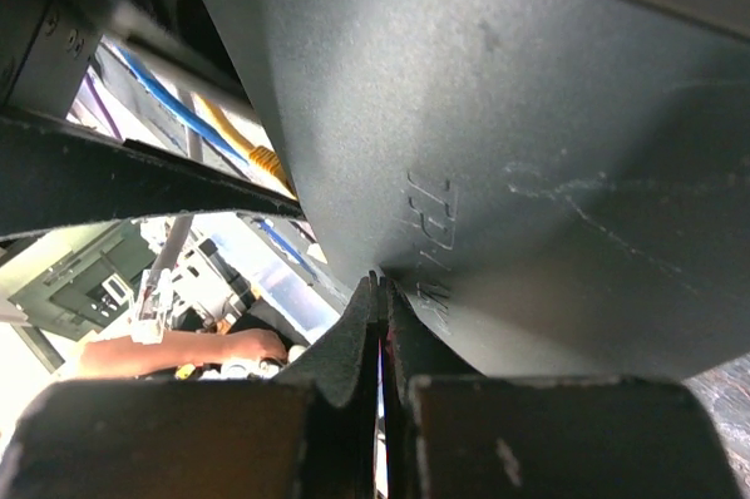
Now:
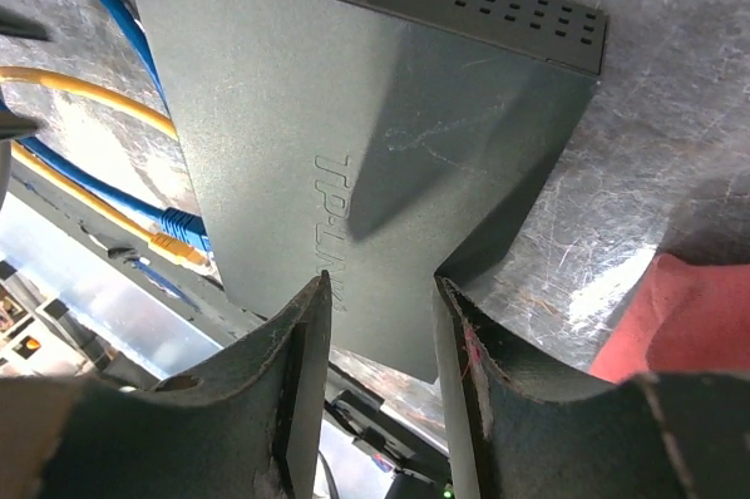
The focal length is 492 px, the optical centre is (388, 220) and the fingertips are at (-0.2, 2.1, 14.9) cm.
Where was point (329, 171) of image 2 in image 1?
[424, 190]
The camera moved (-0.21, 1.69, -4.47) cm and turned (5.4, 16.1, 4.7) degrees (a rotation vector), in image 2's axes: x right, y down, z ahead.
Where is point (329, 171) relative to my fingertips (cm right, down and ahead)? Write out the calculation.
Same point in image 1: (424, 190)
Lens distortion: small
Without the rotation = (424, 190) rotated by (-5.4, -16.1, -4.7) degrees = (284, 239)
Disparity in y = 239 - 171 = 68 px
Pixels from centre = 239 - 220 = 19 px
Depth = (focal length * move down - pixels from centre * move ahead) / disparity = (492 * 1.69 - 19 * (-4.47)) / 68 = (831.48 - (-84.93)) / 68 = 916.41 / 68 = 13.5 cm
Right of the camera = (x - centre x) * depth / focal length = (329 - 388) * 13.5 / 492 = -1.6 cm
Down from the camera = (y - centre y) * depth / focal length = (171 - 220) * 13.5 / 492 = -1.3 cm
From the fingertips = (right, down, depth) - fingertips = (-1.6, -1.3, 13.5) - (-0.2, 2.1, 14.9) = (-1.4, -3.4, -1.4) cm
Is that point where the fingertips would close? no
